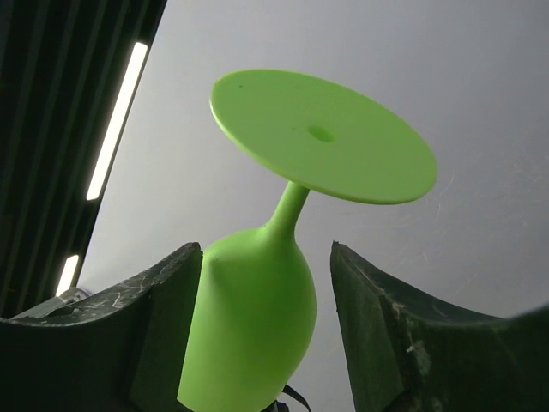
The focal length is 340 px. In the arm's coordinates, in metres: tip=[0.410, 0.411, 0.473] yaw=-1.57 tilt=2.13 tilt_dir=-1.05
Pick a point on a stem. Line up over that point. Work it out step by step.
Stem: pixel (280, 225)
Going straight down, the gripper lands at: (264, 250)
Gap right in the picture: about 0.010 m
Gap up in the picture: about -0.014 m, after correcting for the viewing angle (in raw pixels, the point is above the landing spot)
Picture right, in the arm's axes = (cos(yaw), sin(yaw)) = (cos(-1.57), sin(-1.57)) = (0.001, -1.000)
Picture up, in the arm's axes = (-sin(yaw), cos(yaw)) = (1.000, 0.001)
Move = gap right * picture right + gap up * picture up = 0.010 * (0.001, -1.000) + (-0.014) * (1.000, 0.001) = (-0.014, -0.010) m
Target = tip + move = (0.410, 0.411) + (-0.014, -0.010) = (0.396, 0.401) m
Distance to move = sqrt((-0.014)^2 + (-0.010)^2) = 0.017 m
Lined up before the move (within 0.02 m)? 0.017 < 0.02, so yes
